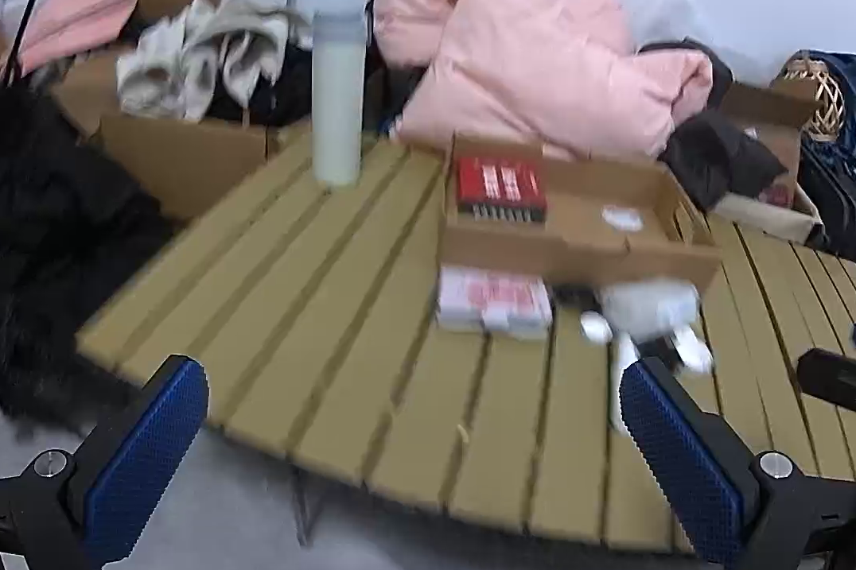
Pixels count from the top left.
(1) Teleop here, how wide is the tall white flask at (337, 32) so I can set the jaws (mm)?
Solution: about 59 mm
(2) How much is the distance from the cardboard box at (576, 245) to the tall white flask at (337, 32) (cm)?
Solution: about 34.0 cm
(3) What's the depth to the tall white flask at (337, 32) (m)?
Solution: about 0.513 m
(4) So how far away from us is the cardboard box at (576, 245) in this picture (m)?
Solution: about 0.466 m
